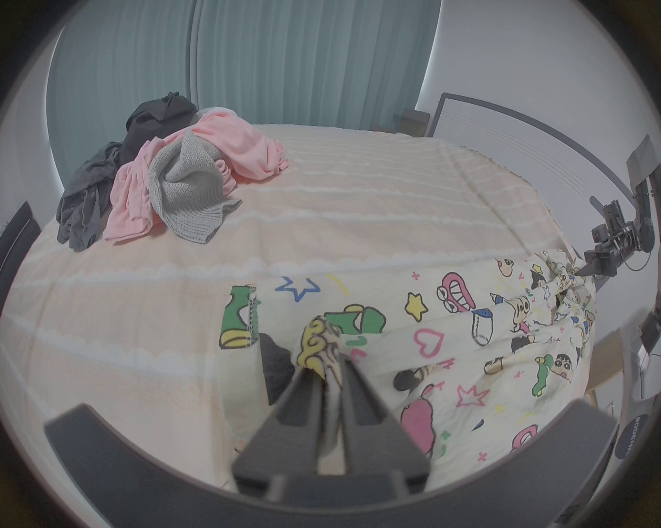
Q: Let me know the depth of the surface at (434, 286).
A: 143 millimetres.
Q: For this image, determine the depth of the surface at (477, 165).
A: 541 millimetres.
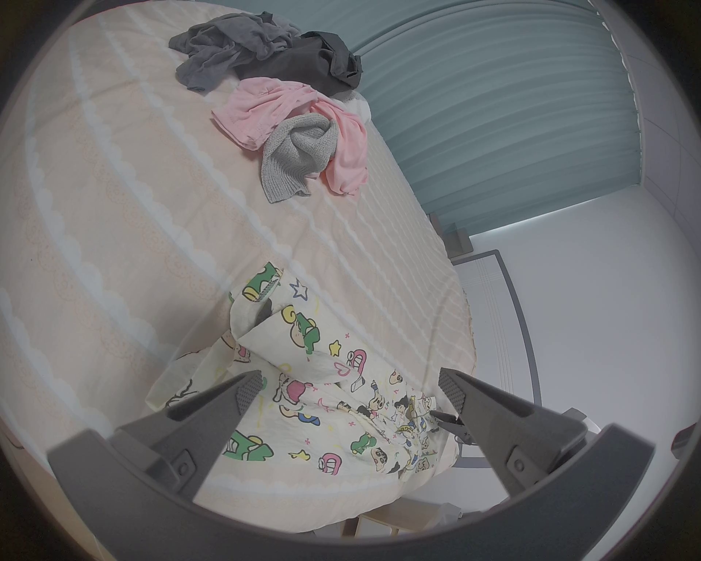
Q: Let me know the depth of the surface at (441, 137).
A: 1047 millimetres.
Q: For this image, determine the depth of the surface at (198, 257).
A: 137 millimetres.
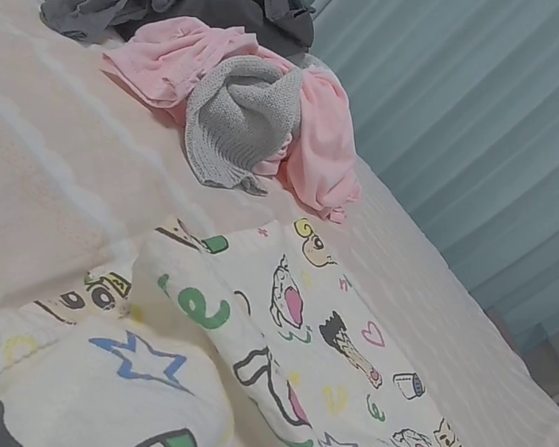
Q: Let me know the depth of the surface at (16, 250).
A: 116 millimetres.
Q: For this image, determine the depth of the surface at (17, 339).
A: 76 millimetres.
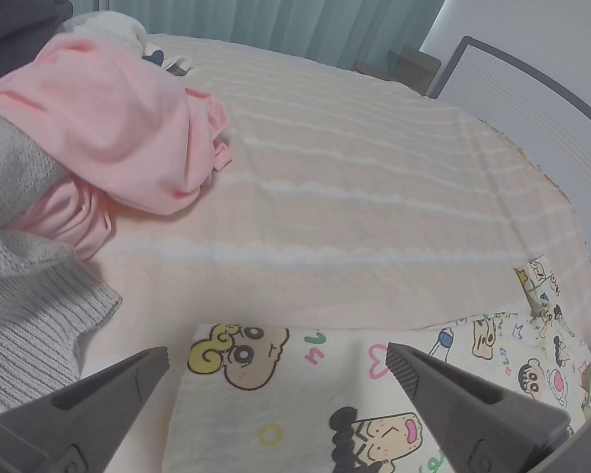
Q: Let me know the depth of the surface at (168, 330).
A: 107 millimetres.
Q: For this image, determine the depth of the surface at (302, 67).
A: 657 millimetres.
